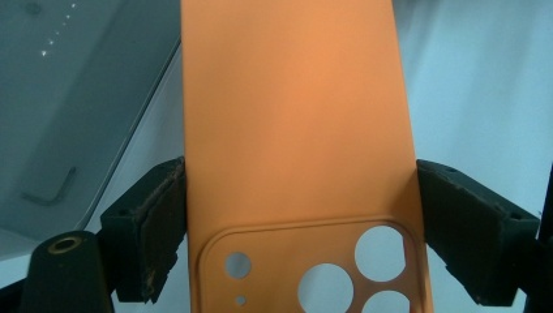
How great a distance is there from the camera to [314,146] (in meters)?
0.084

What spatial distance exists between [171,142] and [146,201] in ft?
0.311

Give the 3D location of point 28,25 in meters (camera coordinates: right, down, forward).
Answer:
(-0.139, -0.073, 0.158)

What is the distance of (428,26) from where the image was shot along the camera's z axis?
0.177 m

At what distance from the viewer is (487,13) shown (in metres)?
0.181

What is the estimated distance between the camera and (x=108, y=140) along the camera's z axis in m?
0.150

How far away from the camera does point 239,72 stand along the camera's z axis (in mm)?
87

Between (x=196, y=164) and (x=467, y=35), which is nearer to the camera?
(x=196, y=164)

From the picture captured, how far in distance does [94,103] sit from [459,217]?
17.2 cm

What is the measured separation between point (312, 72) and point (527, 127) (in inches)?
6.49

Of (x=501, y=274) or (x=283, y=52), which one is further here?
(x=283, y=52)

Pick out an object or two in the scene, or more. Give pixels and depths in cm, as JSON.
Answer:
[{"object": "case", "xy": [294, 131], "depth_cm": 8.5}]

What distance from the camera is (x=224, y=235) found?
0.259 ft

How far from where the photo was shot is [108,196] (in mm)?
146

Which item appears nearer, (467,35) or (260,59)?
(260,59)

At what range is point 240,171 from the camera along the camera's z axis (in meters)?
0.083

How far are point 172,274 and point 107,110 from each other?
0.309ft

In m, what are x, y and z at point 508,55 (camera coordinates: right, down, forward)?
(0.147, -0.064, 0.177)
